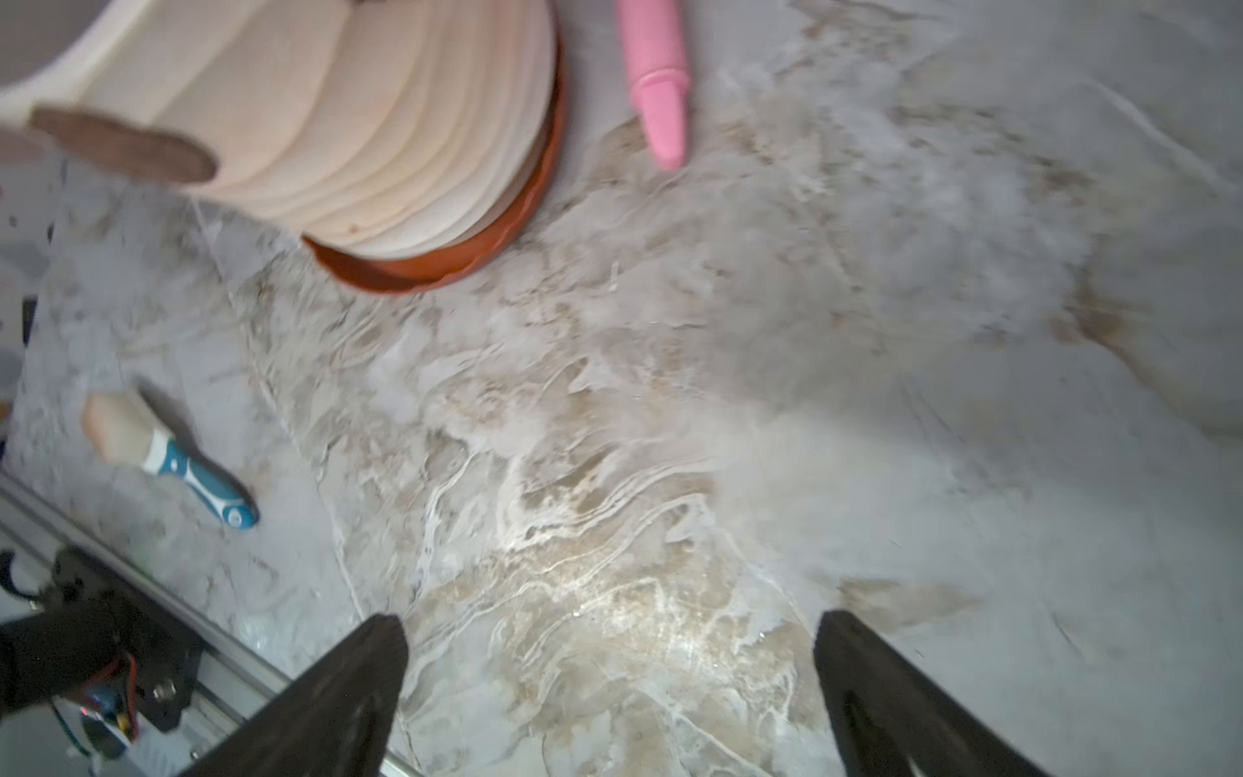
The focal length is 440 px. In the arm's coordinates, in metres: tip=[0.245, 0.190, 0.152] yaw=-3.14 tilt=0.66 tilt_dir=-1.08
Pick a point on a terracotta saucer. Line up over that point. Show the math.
Terracotta saucer: pixel (429, 270)
Spot straight below the gripper: (705, 520)
Error right in the image: about -0.164 m
Error up in the image: about 0.133 m
Image right, in the arm's axes = (cos(yaw), sin(yaw)) = (cos(-3.14), sin(-3.14)) = (-1.000, -0.002)
Image up, in the arm's axes = (-sin(yaw), cos(yaw)) = (0.002, -1.000)
Move = error right * image right + error up * image up = -0.164 * (-1.000, -0.002) + 0.133 * (0.002, -1.000) = (0.164, -0.133) m
Goal = tip + move = (0.245, 0.190) + (0.164, -0.133) = (0.409, 0.057) m
Length of the move = sqrt(0.164^2 + (-0.133)^2) = 0.211 m
Lined up already (within 0.02 m)? 0.211 >= 0.02, so no
